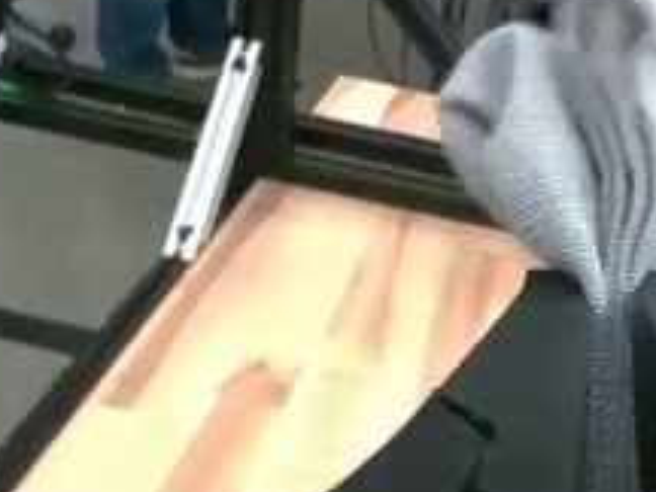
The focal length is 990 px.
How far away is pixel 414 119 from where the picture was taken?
814mm

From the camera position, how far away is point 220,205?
0.716 m

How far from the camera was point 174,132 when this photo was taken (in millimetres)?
766

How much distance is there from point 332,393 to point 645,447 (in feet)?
1.561

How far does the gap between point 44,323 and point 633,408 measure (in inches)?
74.67

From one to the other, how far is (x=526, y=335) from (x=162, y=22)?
2.361 meters

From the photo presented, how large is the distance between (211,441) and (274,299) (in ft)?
0.399

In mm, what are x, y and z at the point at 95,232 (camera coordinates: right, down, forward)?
(-455, -34, 2144)

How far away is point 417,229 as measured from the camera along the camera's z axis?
703 millimetres

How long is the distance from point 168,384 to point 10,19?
0.382m

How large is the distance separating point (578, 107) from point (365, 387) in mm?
474

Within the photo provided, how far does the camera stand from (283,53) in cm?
69.5

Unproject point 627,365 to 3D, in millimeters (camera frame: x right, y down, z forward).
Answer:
(30, 12, 96)

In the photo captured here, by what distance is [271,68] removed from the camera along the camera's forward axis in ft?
2.295

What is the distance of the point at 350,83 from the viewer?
86.9cm

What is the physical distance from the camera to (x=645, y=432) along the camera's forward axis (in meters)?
0.093

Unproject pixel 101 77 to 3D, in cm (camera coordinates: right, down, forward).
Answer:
(-16.9, -13.1, 80.0)

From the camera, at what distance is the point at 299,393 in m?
0.564
